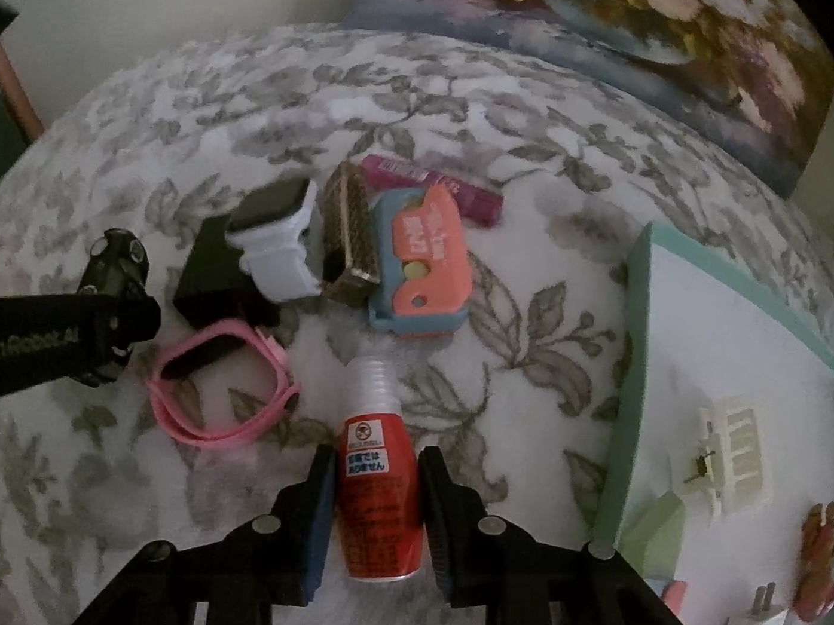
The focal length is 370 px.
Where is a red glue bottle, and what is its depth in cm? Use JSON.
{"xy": [378, 484], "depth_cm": 10.8}
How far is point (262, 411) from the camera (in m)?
0.132
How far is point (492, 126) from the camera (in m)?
0.205
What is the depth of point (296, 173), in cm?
19.8
